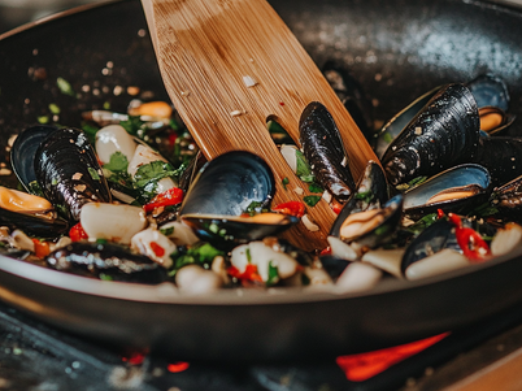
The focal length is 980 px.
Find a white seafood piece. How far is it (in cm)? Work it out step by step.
Position in the image: (264, 260)
Endpoints: (231, 252), (298, 268)
Apparent span = √((298 - 231)² + (268 - 252)²) = 69 px
Real span ≈ 2.7 cm
Depth = focal length · real span / apparent span = 980 · 2.7 / 69 = 38.3 cm
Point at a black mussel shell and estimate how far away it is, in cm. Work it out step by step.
Position in the image: (107, 263)
Endpoints: (47, 256), (168, 274)
Apparent span = √((168 - 47)² + (274 - 256)²) = 122 px
Real span ≈ 4.8 cm
Depth = focal length · real span / apparent span = 980 · 4.8 / 122 = 38.6 cm
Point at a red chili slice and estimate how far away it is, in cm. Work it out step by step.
Position in the image: (470, 240)
Endpoints: (449, 213), (484, 259)
Apparent span = √((484 - 449)² + (259 - 213)²) = 58 px
Real span ≈ 2.3 cm
Depth = focal length · real span / apparent span = 980 · 2.3 / 58 = 38.9 cm
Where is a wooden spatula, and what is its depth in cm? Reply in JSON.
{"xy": [214, 40], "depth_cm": 50.5}
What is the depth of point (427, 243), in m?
0.396
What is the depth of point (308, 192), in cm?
46.0
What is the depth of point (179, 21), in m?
0.505
